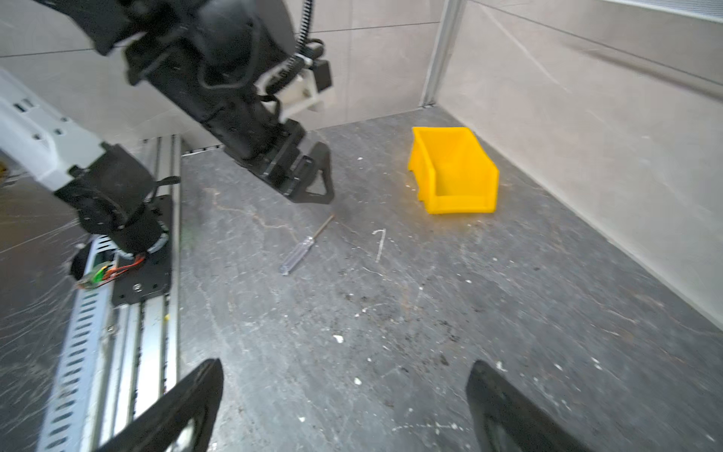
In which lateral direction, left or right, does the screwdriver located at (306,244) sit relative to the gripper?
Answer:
Easy: left.
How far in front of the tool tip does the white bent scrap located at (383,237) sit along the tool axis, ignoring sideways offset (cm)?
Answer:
31.9 centimeters from the fingertips.
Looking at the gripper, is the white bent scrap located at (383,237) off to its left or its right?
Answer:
Should be right.
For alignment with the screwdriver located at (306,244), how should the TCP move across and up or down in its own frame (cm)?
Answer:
To center the screwdriver located at (306,244) on the tool axis, the gripper moves 6.7 centimeters left and 13.1 centimeters down.
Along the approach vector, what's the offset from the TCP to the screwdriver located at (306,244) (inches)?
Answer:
I'd say 11.9 inches.
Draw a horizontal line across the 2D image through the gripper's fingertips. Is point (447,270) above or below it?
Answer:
In the 2D image, point (447,270) is above the gripper's fingertips.
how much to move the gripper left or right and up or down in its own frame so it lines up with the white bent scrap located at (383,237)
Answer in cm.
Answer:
The gripper should go 6.4 centimeters right and 12.8 centimeters down.
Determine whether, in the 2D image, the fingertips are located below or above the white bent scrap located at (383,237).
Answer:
The fingertips appear below the white bent scrap located at (383,237) in the 2D image.
